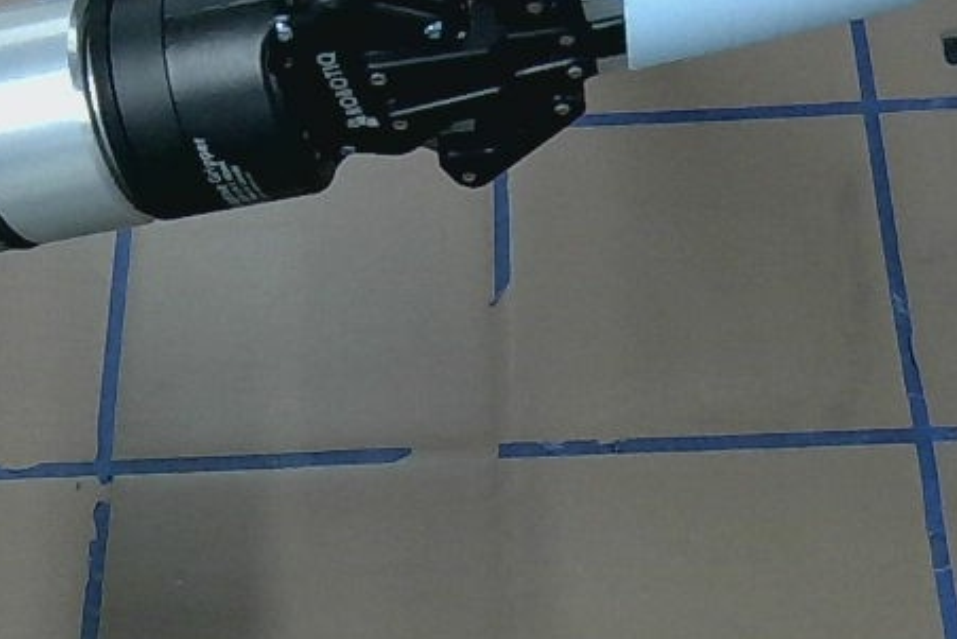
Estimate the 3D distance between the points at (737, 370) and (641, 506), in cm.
10.9
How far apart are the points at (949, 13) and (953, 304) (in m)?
0.226
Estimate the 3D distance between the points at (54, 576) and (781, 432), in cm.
43.7
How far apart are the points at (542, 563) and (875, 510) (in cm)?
19.6
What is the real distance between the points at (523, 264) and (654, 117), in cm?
14.1
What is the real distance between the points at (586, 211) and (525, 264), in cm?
5.4
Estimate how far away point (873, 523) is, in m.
0.854
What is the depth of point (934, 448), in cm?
86.7
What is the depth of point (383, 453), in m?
0.894
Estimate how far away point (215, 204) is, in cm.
47.2
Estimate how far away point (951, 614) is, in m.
0.828
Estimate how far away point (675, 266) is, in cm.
93.4
